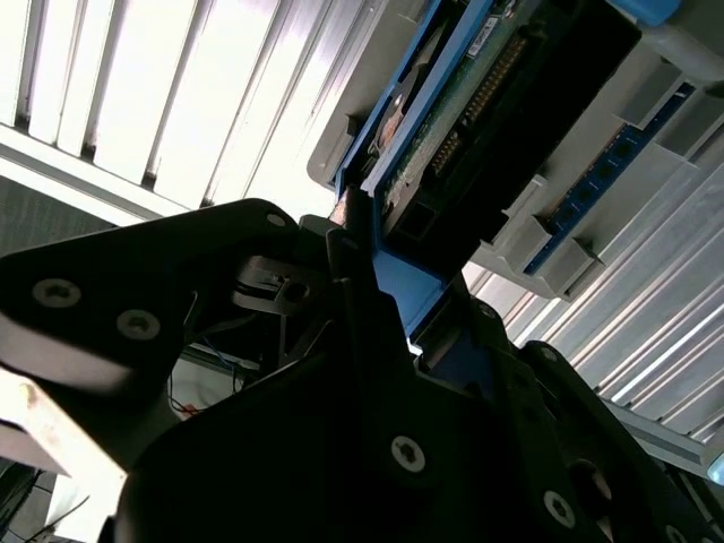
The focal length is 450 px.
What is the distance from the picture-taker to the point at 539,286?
322mm

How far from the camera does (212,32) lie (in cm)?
24.6

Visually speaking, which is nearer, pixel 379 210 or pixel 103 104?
pixel 379 210

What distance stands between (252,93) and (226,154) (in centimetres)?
4.2

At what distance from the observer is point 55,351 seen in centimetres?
6.2

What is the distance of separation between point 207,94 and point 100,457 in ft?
0.808

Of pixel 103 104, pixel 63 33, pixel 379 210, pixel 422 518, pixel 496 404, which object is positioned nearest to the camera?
pixel 422 518

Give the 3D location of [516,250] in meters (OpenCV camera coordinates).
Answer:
(0.104, -0.012, 0.298)

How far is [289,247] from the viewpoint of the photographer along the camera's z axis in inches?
4.26

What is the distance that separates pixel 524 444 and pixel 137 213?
30.0 cm

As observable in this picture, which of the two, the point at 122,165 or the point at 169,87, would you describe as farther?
the point at 122,165

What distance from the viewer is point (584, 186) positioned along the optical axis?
0.275m

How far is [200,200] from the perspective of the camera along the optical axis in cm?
29.9

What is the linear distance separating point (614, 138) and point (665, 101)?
1.27 inches

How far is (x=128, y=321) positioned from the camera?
0.225ft

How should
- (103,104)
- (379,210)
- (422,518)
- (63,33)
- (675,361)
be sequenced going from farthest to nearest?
(675,361), (103,104), (63,33), (379,210), (422,518)

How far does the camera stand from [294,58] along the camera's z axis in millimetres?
253

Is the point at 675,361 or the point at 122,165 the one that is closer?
the point at 122,165

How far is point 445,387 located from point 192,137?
248 millimetres

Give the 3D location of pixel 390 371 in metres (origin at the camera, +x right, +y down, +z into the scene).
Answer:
(0.005, 0.018, 0.077)

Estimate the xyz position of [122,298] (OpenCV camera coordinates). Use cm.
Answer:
(-3.8, 0.5, 7.2)

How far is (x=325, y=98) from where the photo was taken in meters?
0.265

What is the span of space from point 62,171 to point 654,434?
537 millimetres
